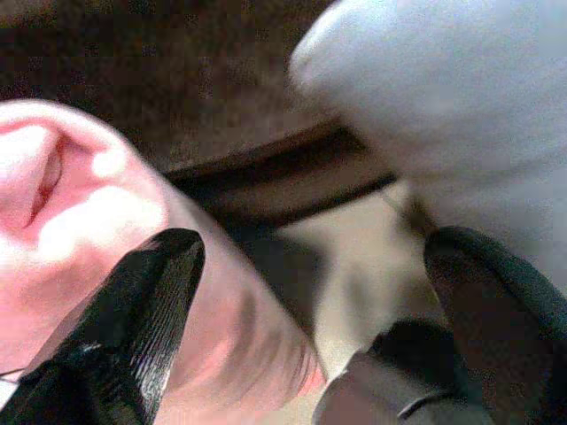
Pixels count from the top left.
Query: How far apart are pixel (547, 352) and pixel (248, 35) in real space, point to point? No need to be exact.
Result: 0.13 m
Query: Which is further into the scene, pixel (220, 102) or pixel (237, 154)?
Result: pixel (237, 154)
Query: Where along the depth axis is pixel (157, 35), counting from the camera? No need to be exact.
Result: 0.13 m
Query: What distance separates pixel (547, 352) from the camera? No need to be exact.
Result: 0.06 m
